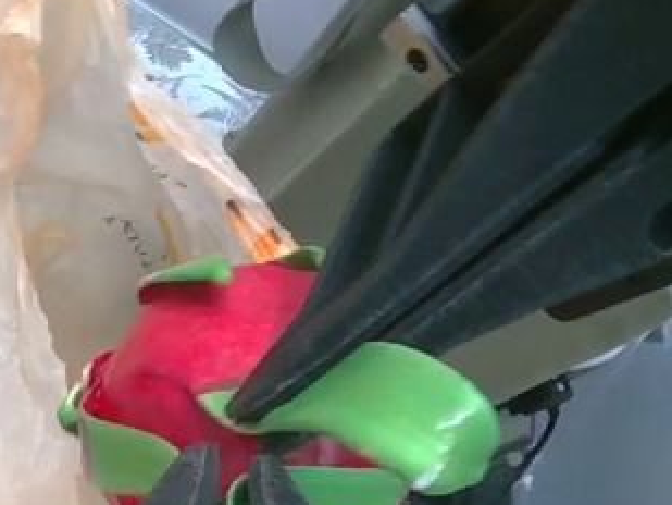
### How far is the spot at pixel (x=277, y=329) beyond the spot at pixel (x=301, y=405) as seen from the camera? Roughly is fine.
5 cm

### Of the spot at pixel (x=623, y=362) and the spot at pixel (x=464, y=458), which sits deeper in the scene?
the spot at pixel (x=623, y=362)

### What's the straight distance from the spot at pixel (x=623, y=362) over to the spot at pixel (x=427, y=336)? Roughly is fine.
84 cm

### Find the depth of the spot at pixel (x=557, y=162). Roughly is fine.
14 cm

### how far apart the spot at pixel (x=464, y=458) and the spot at pixel (x=523, y=199)
Roughly is fine.
4 cm

### Is the spot at pixel (x=523, y=199) nearer than 30 cm to the camera or not? (yes/no)
yes

